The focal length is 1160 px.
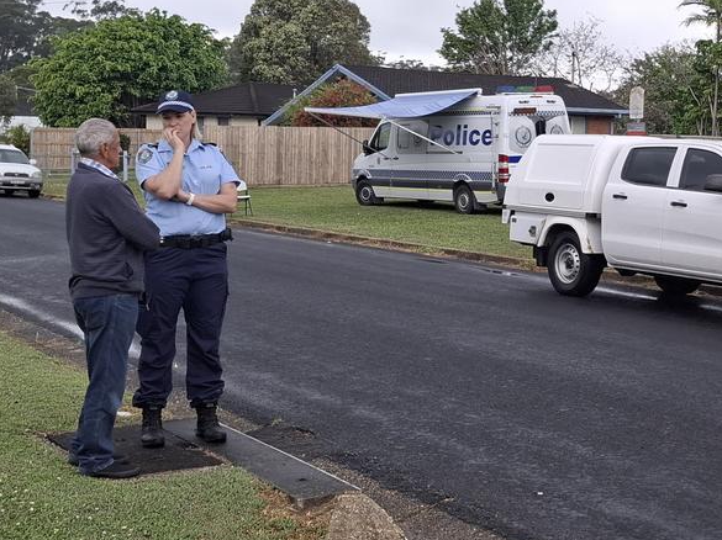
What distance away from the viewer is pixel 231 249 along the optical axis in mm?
18750

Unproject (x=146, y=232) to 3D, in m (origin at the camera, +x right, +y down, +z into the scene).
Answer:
(-1.07, -0.19, 5.81)

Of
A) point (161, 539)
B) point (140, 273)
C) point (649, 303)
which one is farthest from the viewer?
point (649, 303)

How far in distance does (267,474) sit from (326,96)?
37247 millimetres

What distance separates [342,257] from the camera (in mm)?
18210

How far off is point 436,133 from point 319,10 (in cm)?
4180

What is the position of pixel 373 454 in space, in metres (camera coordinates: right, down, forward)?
(0.07, 1.09, 6.87)

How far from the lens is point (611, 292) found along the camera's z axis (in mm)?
14123

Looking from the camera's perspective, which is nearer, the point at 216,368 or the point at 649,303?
the point at 216,368

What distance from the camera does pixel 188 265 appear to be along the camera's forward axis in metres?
6.36

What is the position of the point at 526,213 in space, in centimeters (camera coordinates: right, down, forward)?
(203, -69, 1424)

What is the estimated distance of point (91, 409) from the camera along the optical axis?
5.92 m

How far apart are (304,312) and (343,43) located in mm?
57398

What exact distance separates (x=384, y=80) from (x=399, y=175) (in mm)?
19678

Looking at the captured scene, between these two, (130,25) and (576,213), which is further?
(130,25)

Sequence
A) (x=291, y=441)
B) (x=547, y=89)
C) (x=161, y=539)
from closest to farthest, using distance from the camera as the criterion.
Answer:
(x=161, y=539) < (x=291, y=441) < (x=547, y=89)

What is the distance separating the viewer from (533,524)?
5642 mm

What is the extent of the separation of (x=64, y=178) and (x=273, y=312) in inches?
1348

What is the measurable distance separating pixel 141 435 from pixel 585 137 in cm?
841

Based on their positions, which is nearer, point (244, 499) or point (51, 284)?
point (244, 499)

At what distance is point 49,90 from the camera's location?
56.5 metres

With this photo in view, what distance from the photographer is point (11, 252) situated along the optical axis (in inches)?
717

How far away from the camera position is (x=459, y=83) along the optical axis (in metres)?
49.2
